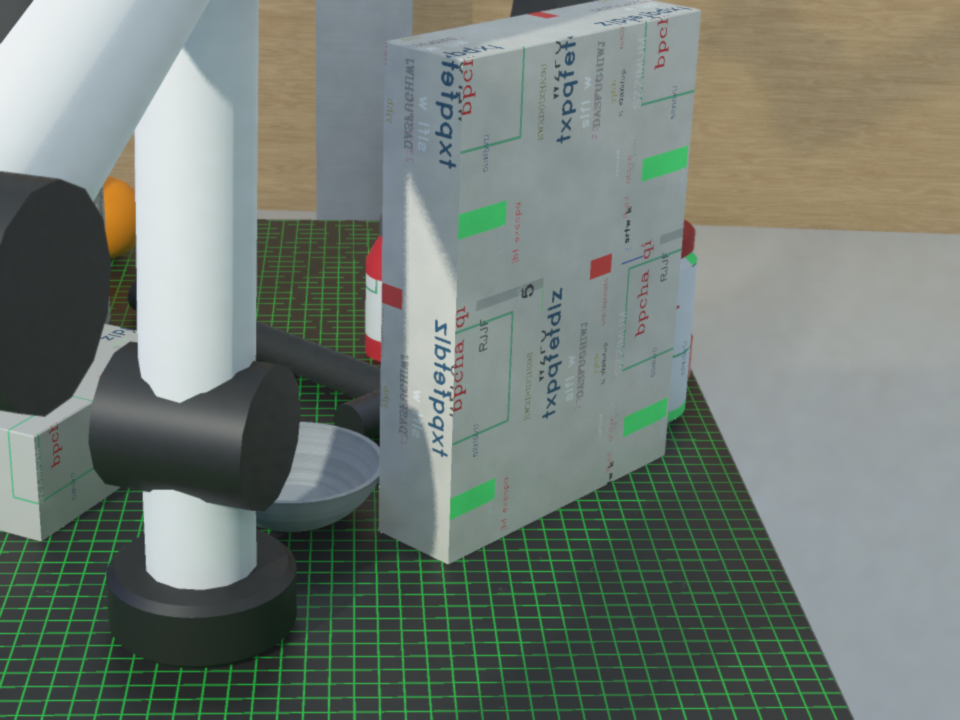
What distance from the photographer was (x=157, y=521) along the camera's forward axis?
835 mm

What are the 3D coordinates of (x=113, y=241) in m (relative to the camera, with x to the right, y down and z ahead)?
(-0.288, -0.093, 1.357)

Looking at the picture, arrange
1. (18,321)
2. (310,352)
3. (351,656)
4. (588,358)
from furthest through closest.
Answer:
(310,352) > (588,358) > (351,656) > (18,321)

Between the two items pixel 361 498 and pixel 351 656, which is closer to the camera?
pixel 351 656

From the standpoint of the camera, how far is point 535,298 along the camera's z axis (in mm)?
935

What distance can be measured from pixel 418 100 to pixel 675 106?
185 mm

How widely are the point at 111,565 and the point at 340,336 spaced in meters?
0.411

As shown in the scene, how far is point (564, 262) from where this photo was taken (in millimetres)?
945

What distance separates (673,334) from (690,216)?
2.705m

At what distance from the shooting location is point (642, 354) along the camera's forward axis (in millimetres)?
1030

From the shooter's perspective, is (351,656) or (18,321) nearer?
(18,321)

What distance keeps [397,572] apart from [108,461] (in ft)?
0.614

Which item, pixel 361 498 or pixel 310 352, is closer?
pixel 361 498

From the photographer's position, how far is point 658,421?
106.4 cm

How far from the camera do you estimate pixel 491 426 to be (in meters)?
0.938

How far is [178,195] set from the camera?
773mm

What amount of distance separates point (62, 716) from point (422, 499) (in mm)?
234

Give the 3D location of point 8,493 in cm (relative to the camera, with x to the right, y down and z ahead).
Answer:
(-26.0, 7.3, 95.0)

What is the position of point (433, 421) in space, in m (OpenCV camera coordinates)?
(-0.025, 0.033, 0.921)

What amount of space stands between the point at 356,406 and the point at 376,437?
1.21 inches

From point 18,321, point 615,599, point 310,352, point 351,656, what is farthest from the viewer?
point 310,352

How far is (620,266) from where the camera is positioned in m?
0.986

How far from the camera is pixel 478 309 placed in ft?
2.954
